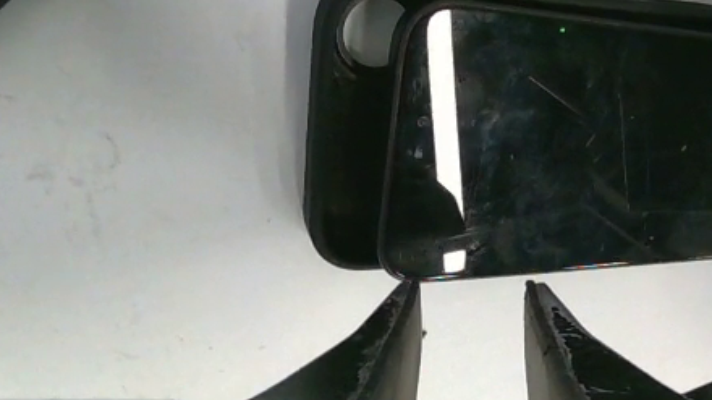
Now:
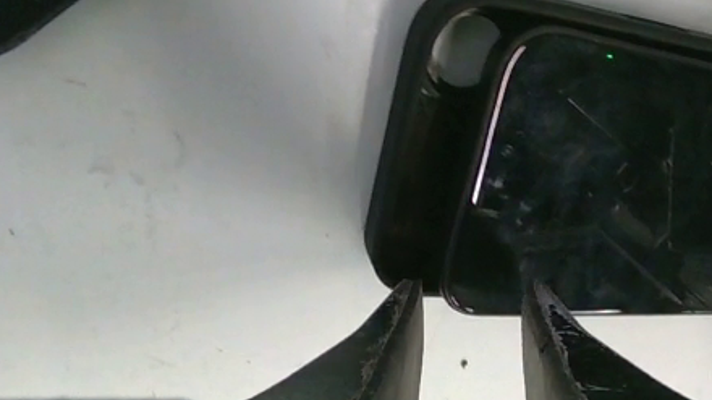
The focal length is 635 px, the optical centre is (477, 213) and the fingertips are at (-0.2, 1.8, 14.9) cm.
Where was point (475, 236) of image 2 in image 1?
[403, 205]
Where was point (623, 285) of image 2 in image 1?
[560, 242]
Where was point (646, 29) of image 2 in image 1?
out of view
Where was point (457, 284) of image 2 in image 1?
[393, 253]
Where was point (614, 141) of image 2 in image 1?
[527, 104]
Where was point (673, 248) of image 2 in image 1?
[607, 202]
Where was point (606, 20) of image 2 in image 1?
out of view
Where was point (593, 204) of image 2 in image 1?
[516, 166]
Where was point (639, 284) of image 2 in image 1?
[577, 239]
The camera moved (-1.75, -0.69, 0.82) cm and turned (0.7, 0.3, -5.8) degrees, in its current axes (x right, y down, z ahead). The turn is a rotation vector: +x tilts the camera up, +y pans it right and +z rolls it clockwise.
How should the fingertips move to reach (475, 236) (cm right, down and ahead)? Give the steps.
In image 1: (403, 205)
Lens distortion: small
Without the rotation = (403, 205) rotated by (-0.7, -0.3, 5.8) degrees = (400, 205)
Shift in x = 400 - 475 = -75 px
Pixels from centre = 400 - 477 = -77 px
Depth = (focal length * move right - pixels from centre * move ahead) / shift = (635 * (-1.75) - (-77) * 0.82) / (-75) = (-1111.25 - (-63.14)) / (-75) = -1048.11 / (-75) = 14.0 cm
Right of the camera = (x - centre x) * depth / focal length = (475 - 477) * 14.0 / 635 = 0.0 cm
Down from the camera = (y - centre y) * depth / focal length = (236 - 213) * 14.0 / 635 = 0.5 cm
From the fingertips = (right, down, depth) - fingertips = (0.0, 0.5, 14.0) - (-0.2, 1.8, 14.9) = (0.2, -1.3, -0.9) cm
Would closing now pinch that exact spot? maybe
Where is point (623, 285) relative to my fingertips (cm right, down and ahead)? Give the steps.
In image 1: (560, 242)
Lens distortion: small
Without the rotation = (560, 242) rotated by (-0.7, -0.3, 5.8) degrees = (553, 258)
Shift in x = 553 - 623 = -70 px
Pixels from centre = 553 - 477 = 76 px
Depth = (focal length * move right - pixels from centre * move ahead) / shift = (635 * (-1.75) - 76 * 0.82) / (-70) = (-1111.25 - 62.32) / (-70) = -1173.57 / (-70) = 16.8 cm
Right of the camera = (x - centre x) * depth / focal length = (623 - 477) * 16.8 / 635 = 3.9 cm
Down from the camera = (y - centre y) * depth / focal length = (285 - 213) * 16.8 / 635 = 1.9 cm
From the fingertips = (right, down, depth) - fingertips = (3.9, 1.9, 16.8) - (-0.2, 1.8, 14.9) = (4.1, 0.1, 1.9) cm
Would closing now pinch that exact spot? maybe
